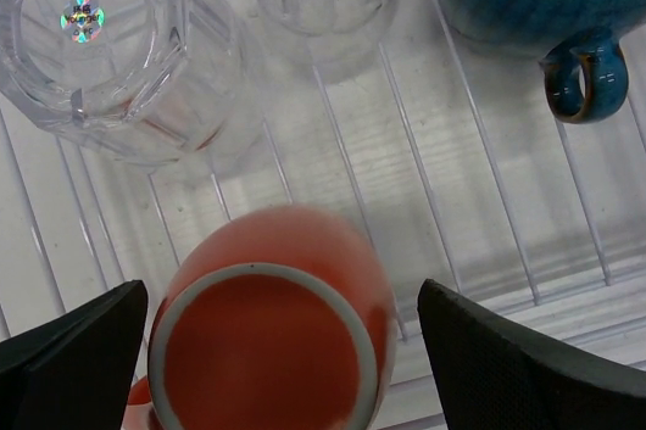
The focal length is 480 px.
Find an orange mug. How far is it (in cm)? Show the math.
Pixel: (272, 339)
Edge pixels: (163, 300), (386, 389)
Apparent span = √((386 - 163)² + (389 - 300)²) = 240 px
Physical span ≈ 5.9 cm
Depth = focal length · physical span / apparent span = 480 · 5.9 / 240 = 11.8 cm
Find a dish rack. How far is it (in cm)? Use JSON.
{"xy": [435, 144], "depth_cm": 22.8}
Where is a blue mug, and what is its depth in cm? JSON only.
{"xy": [516, 6], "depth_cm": 15.1}
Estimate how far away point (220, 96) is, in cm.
16.6
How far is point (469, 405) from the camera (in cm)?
10.8
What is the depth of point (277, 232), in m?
0.13
